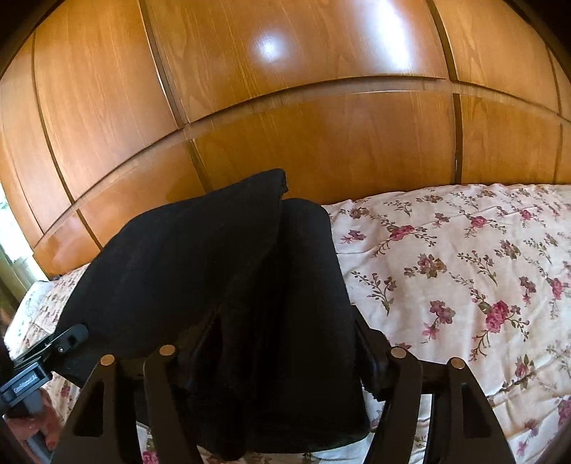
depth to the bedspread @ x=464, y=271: 0.13 m
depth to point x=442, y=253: 0.15 m
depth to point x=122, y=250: 0.19 m
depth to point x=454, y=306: 0.11 m
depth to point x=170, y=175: 0.31 m
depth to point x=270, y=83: 0.22 m
